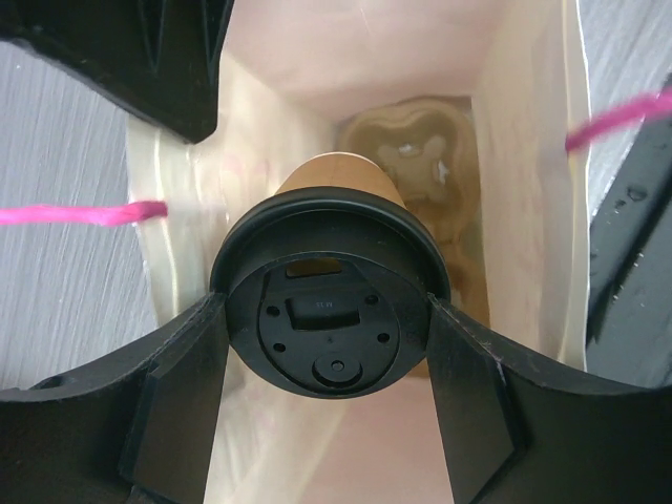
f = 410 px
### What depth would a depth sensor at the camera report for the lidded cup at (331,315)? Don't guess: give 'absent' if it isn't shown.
144 mm, roughly.

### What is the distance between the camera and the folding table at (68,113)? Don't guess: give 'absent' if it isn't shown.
absent

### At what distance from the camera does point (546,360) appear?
I'd estimate 87 mm.

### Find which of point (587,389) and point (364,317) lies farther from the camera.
That would be point (364,317).

